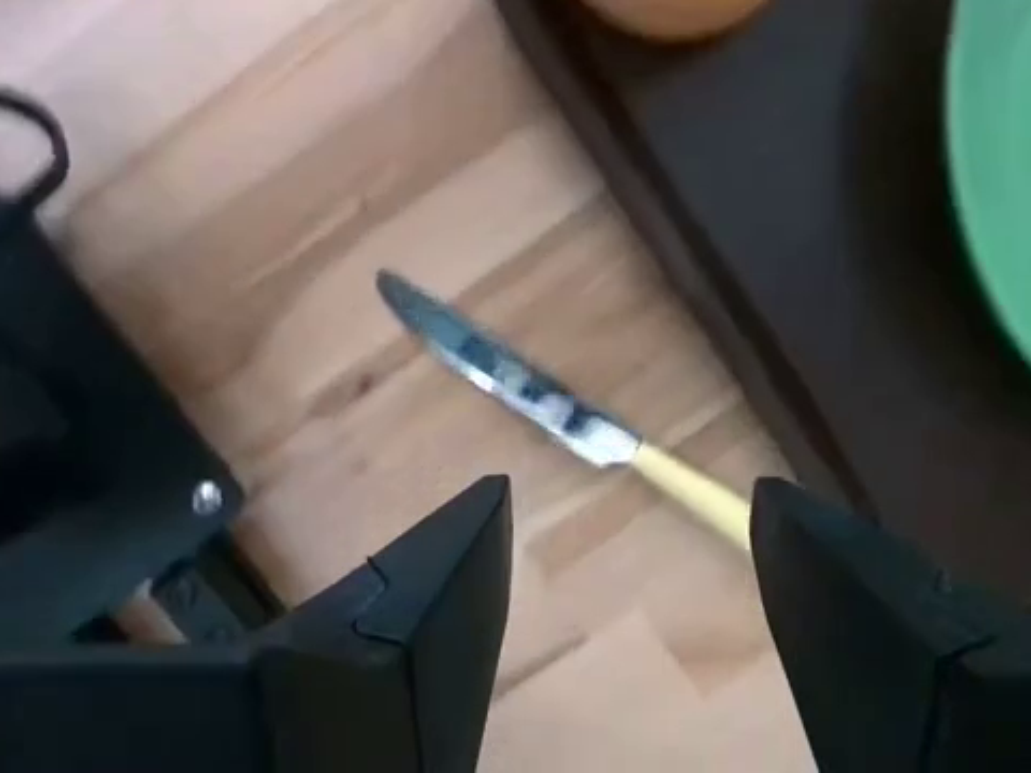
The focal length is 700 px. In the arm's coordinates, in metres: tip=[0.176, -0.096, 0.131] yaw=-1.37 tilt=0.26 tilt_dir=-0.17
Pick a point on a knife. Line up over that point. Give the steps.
Knife: pixel (480, 357)
Spot straight below the gripper: (572, 407)
Error right in the picture ≈ -0.031 m
Error up in the picture ≈ 0.018 m
Picture right, in the arm's axes = (cos(yaw), sin(yaw)) = (cos(-1.37), sin(-1.37)) = (0.199, -0.980)
Picture up, in the arm's axes = (-sin(yaw), cos(yaw)) = (0.980, 0.199)
Move = error right × picture right + error up × picture up = -0.031 × (0.199, -0.980) + 0.018 × (0.980, 0.199) = (0.011, 0.034) m
Goal = tip + move = (0.176, -0.096) + (0.011, 0.034) = (0.187, -0.062) m
Distance to move = √(0.011² + 0.034²) = 0.036 m
Lined up before the move (within 0.02 m)? 0.036 ≥ 0.02, so no
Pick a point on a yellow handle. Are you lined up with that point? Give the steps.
Yellow handle: pixel (709, 501)
Spot straight below the gripper: (572, 407)
Error right in the picture ≈ 0.049 m
Error up in the picture ≈ -0.034 m
Picture right, in the arm's axes = (cos(yaw), sin(yaw)) = (cos(-1.37), sin(-1.37)) = (0.199, -0.980)
Picture up, in the arm's axes = (-sin(yaw), cos(yaw)) = (0.980, 0.199)
Move = error right × picture right + error up × picture up = 0.049 × (0.199, -0.980) + (-0.034) × (0.980, 0.199) = (-0.024, -0.055) m
Goal = tip + move = (0.176, -0.096) + (-0.024, -0.055) = (0.152, -0.151) m
Distance to move = √((-0.024)² + (-0.055)²) = 0.060 m
Lined up (within 0.02 m)? 0.060 ≥ 0.02, so no
